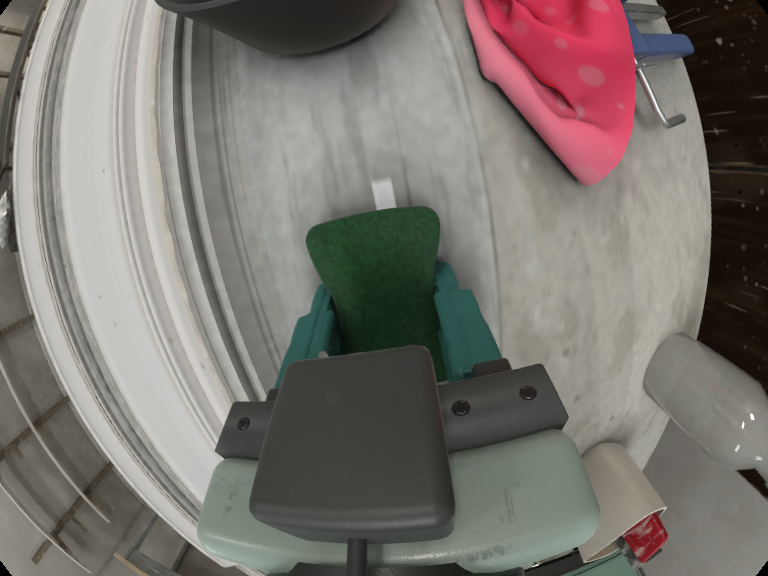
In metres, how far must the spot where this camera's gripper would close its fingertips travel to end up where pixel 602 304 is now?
0.158

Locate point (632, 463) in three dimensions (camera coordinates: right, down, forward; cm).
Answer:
(25.2, 17.8, 16.8)

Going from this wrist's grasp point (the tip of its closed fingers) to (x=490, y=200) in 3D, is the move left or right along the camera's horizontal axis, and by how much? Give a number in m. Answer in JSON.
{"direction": "right", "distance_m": 0.060}

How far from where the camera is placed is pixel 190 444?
7.76 inches

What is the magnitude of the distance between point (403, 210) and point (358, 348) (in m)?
0.073

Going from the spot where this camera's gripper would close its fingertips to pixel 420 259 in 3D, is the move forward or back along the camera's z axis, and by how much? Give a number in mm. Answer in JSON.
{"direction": "back", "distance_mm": 27}

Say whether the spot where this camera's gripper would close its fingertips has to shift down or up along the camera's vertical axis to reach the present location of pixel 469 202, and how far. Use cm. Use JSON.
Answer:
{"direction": "up", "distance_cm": 5.2}

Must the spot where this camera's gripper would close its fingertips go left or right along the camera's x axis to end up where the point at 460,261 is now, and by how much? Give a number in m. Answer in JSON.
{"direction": "right", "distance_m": 0.043}

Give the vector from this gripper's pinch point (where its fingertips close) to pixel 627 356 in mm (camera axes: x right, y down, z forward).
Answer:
(208, 56, 17)

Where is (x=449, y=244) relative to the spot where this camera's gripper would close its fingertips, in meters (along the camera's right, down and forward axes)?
(0.036, -0.028, 0.001)

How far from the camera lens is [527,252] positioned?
15.8 centimetres

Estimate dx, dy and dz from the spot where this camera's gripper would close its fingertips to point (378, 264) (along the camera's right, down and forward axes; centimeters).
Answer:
(-0.4, -1.4, -2.6)

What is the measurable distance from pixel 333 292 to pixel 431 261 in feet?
0.163

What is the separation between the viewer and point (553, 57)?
0.098 m

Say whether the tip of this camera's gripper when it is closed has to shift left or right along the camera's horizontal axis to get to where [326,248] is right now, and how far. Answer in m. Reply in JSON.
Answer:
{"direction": "left", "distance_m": 0.029}

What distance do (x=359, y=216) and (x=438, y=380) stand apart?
9.6 cm

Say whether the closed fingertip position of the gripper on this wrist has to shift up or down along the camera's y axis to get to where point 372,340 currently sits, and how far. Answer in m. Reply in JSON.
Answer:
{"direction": "down", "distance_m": 0.024}

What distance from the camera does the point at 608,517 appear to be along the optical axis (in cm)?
13.4

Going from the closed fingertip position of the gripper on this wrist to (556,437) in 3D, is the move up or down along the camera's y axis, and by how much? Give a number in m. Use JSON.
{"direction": "down", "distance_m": 0.030}

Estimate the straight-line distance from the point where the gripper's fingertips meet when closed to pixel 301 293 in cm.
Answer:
5.5
